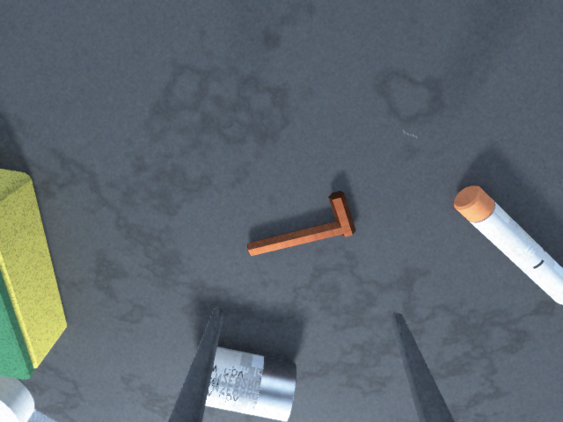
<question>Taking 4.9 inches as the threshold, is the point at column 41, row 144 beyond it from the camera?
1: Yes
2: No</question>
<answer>1</answer>
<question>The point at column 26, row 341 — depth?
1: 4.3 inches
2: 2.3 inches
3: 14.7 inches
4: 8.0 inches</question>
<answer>4</answer>
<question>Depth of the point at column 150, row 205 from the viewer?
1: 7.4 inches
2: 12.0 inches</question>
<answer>1</answer>
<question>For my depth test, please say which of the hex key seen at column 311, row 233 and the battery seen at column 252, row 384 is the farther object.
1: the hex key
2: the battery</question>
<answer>2</answer>
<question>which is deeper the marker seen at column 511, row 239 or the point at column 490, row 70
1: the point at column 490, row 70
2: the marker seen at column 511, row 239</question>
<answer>2</answer>
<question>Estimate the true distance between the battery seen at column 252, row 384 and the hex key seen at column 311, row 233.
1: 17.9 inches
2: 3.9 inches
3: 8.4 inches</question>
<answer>2</answer>
